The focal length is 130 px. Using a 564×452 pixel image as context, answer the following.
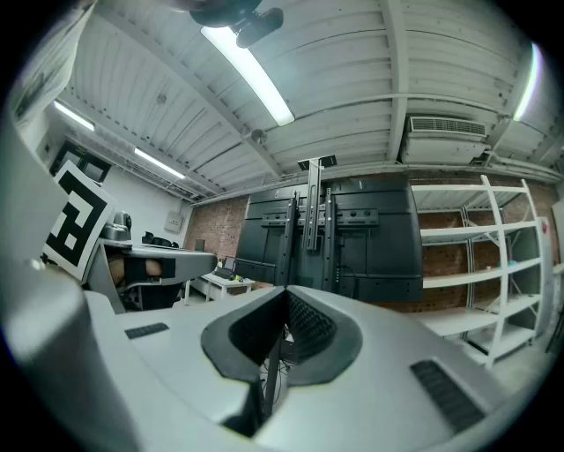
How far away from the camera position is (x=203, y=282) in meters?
2.649

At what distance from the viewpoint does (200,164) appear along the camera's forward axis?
250.1 cm

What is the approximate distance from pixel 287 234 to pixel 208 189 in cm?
336.6

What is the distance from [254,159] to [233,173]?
0.767 metres

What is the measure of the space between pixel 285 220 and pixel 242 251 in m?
0.411

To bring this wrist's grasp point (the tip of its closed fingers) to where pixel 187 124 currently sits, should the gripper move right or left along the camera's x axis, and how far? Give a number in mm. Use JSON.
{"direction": "left", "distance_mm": 1499}

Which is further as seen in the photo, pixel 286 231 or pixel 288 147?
pixel 288 147

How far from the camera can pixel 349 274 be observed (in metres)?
0.563

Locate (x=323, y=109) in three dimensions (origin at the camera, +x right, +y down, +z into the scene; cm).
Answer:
(46.8, -132.7, 124.4)

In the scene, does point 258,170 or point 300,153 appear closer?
point 300,153

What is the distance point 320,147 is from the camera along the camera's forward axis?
71.91 inches

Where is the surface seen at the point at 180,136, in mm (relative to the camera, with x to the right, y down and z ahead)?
(-1808, -1504, 1730)

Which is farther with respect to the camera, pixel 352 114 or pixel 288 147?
pixel 288 147

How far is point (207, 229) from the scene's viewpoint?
3226 mm

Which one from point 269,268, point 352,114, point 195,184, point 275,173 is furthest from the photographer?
point 195,184

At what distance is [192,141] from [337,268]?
281.7 centimetres

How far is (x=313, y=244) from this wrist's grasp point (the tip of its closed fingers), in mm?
538

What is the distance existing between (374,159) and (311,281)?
2163 mm

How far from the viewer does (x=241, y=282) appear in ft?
5.911

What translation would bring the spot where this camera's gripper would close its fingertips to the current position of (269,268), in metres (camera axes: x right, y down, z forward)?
(-0.079, 0.221, 0.654)

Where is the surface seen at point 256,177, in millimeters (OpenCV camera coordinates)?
(-593, -984, 2817)

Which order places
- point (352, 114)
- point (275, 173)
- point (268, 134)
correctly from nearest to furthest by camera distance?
1. point (352, 114)
2. point (268, 134)
3. point (275, 173)

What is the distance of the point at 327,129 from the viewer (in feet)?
4.936

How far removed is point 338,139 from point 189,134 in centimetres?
239.0

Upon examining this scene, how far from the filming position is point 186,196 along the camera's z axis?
12.701ft

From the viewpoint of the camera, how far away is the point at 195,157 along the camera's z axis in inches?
90.33

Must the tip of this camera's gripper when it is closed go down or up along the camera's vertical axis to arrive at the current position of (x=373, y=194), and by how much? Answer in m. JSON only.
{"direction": "up", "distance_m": 0.205}
